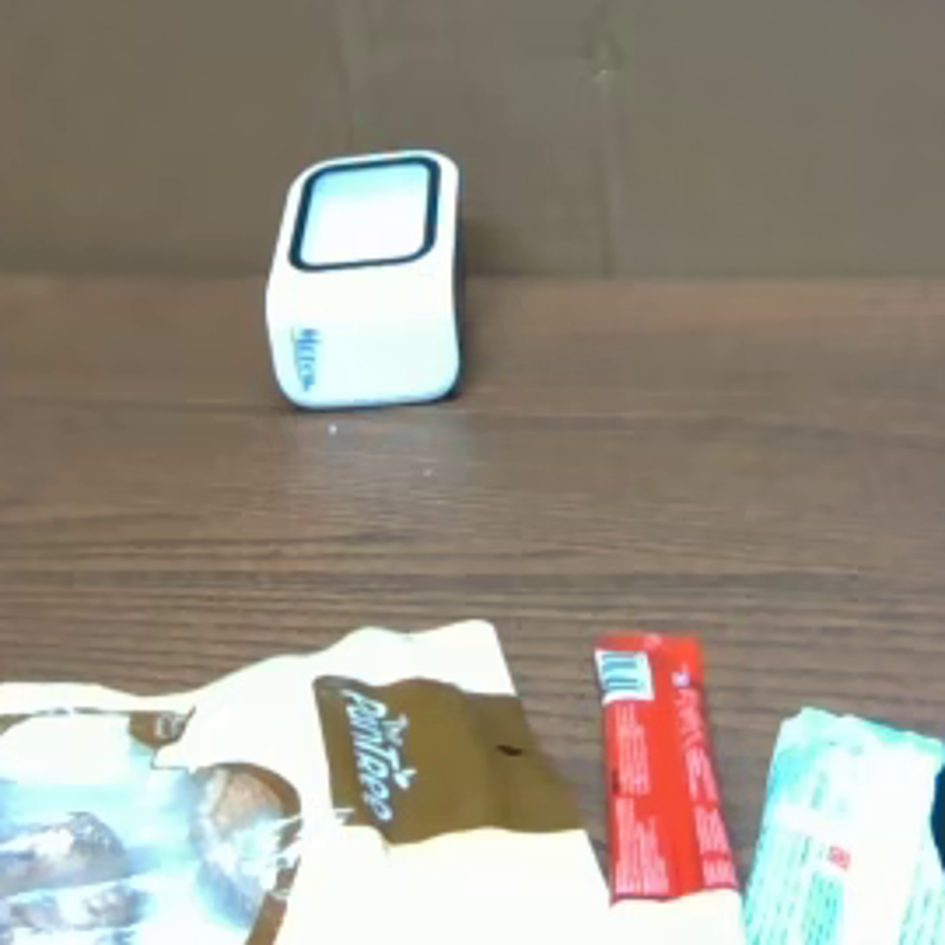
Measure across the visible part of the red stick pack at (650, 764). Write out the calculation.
True size ≈ 2.7 cm
Edge pixels: (606, 770), (710, 757)
Apparent size = √((710 - 606)² + (770 - 757)²) = 105 px
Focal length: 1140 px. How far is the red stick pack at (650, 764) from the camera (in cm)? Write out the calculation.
Depth = focal length × true size / apparent size = 1140 × 2.7 / 105 = 29.3 cm
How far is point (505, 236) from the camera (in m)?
0.66
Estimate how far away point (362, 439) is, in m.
0.51
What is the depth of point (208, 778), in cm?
31.1
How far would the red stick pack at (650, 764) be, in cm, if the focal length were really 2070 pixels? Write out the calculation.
Depth = focal length × true size / apparent size = 2070 × 2.7 / 105 = 53.2 cm
